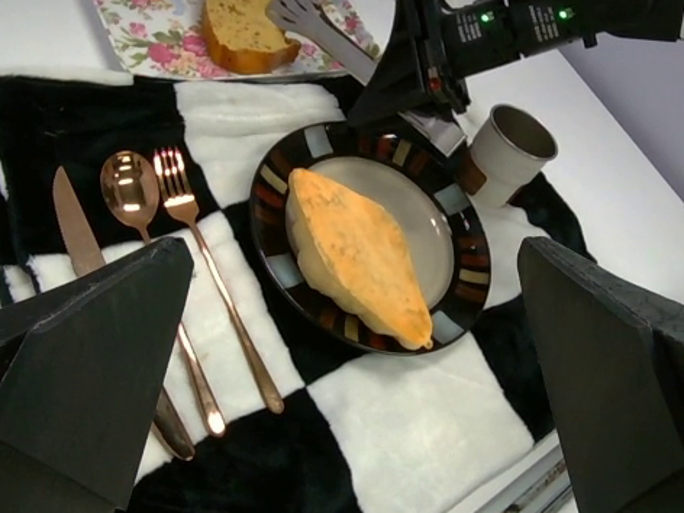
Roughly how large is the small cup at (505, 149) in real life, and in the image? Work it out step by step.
True span ≈ 10.0 cm
Edges: (465, 190), (535, 120)
Span in the image = sqrt((535 - 465)^2 + (190 - 120)^2) = 99 px
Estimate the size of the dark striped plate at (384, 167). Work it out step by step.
True span ≈ 21.7 cm
Edges: (298, 130), (441, 346)
Span in the image = sqrt((441 - 298)^2 + (346 - 130)^2) = 259 px
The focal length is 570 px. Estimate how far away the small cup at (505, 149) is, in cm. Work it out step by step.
Depth = focal length * true span / span in the image = 570 * 10.0 / 99 = 57.6 cm
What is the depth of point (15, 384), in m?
0.077
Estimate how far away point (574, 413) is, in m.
0.109
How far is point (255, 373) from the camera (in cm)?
37.7
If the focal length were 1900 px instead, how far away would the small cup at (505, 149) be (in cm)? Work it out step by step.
Depth = focal length * true span / span in the image = 1900 * 10.0 / 99 = 191.9 cm
